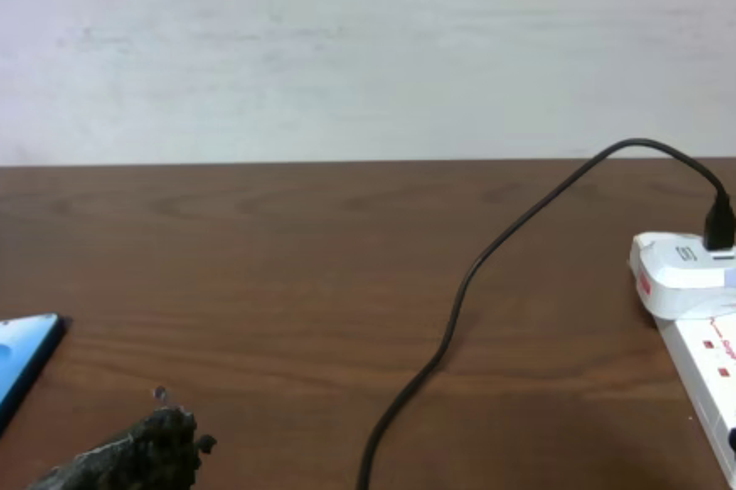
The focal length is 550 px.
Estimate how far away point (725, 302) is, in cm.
32.4
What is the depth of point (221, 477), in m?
0.279
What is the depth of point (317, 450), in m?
0.291
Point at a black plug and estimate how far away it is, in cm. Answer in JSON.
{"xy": [721, 223], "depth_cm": 32.6}
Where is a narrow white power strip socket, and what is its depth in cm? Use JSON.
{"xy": [698, 283], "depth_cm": 32.0}
